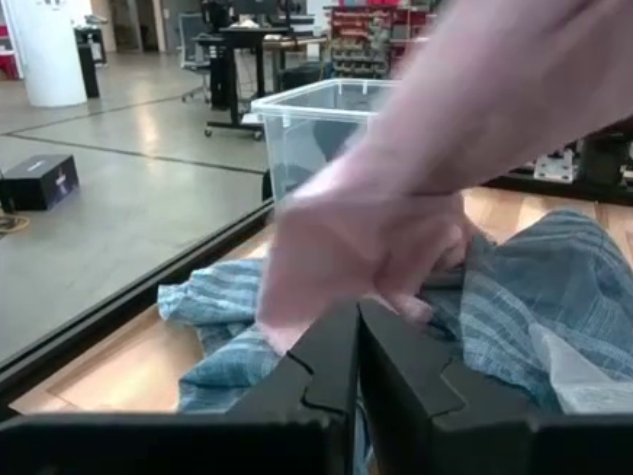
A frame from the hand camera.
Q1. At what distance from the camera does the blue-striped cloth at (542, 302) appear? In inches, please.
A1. 9.1

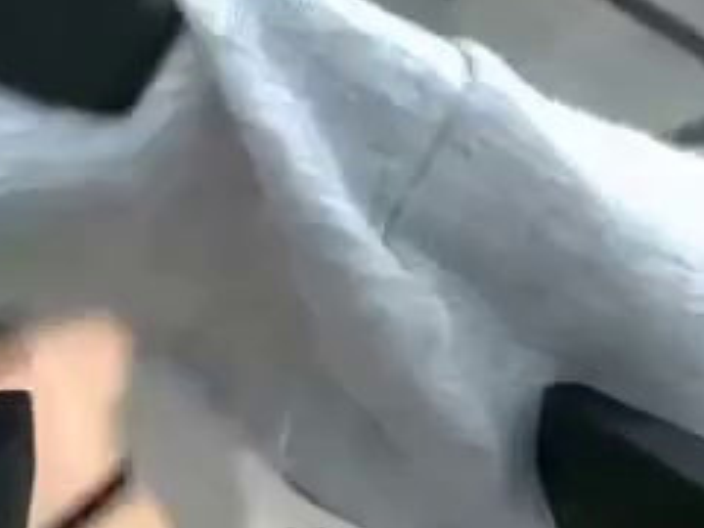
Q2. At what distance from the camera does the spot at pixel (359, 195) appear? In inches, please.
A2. 3.8

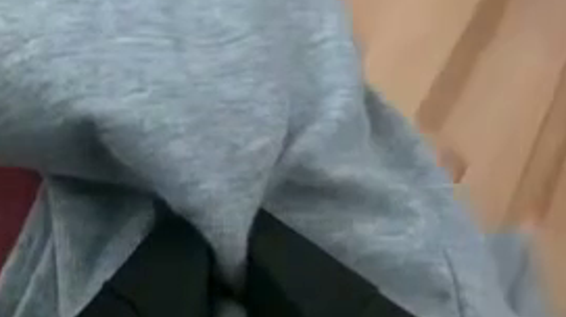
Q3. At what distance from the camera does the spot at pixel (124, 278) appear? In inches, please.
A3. 3.0

